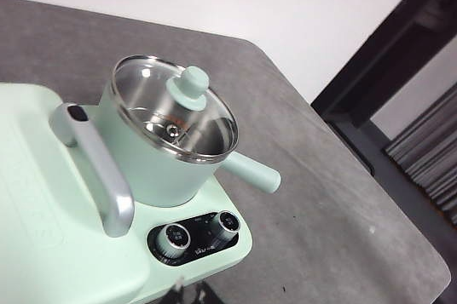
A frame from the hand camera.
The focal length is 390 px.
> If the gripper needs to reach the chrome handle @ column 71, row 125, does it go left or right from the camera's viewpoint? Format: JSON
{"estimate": "left"}
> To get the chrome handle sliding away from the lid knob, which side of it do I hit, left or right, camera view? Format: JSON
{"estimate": "right"}
